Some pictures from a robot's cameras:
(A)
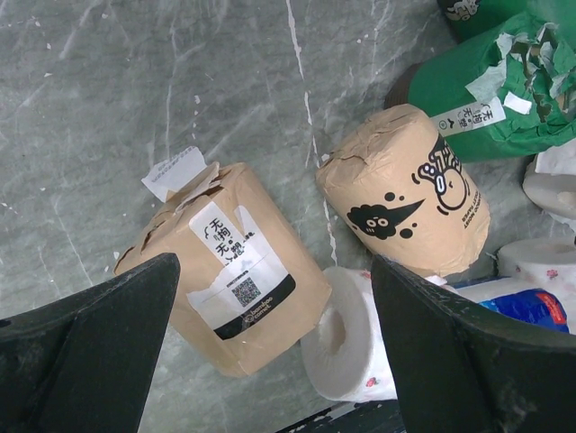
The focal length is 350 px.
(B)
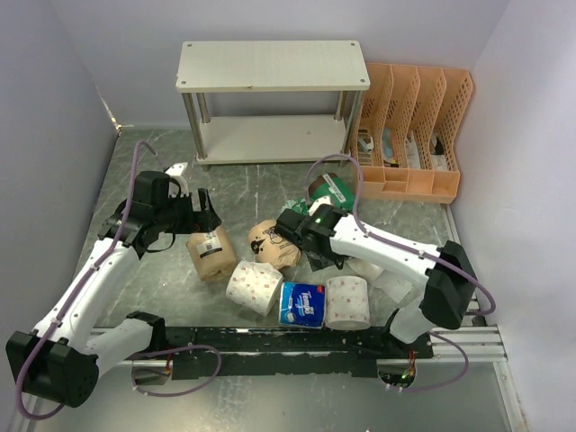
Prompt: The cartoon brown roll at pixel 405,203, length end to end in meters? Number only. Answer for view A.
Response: 0.153

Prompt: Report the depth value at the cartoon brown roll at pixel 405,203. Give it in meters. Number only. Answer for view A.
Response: 0.267

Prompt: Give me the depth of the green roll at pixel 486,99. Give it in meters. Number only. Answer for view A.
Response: 0.256

